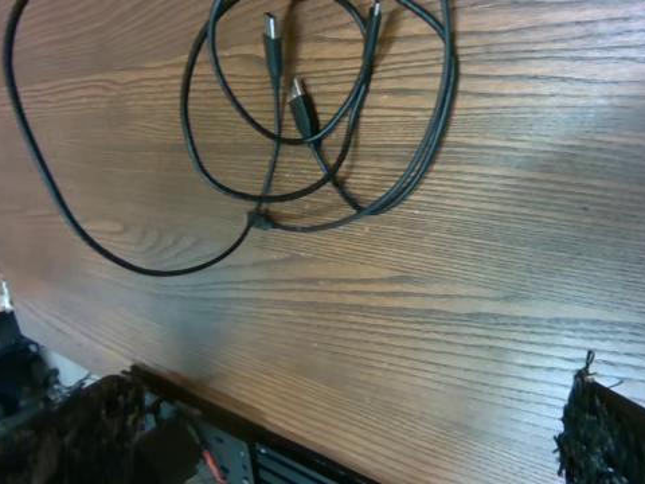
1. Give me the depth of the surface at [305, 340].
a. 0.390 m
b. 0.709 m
a
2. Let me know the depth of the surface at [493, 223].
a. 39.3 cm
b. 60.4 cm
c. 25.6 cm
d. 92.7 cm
c
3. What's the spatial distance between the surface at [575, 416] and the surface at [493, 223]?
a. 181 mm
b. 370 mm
a
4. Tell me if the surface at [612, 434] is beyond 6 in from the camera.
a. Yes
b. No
b
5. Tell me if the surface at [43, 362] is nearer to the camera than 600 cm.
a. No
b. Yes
b
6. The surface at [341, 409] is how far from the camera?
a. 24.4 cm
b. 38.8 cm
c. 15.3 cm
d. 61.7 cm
b
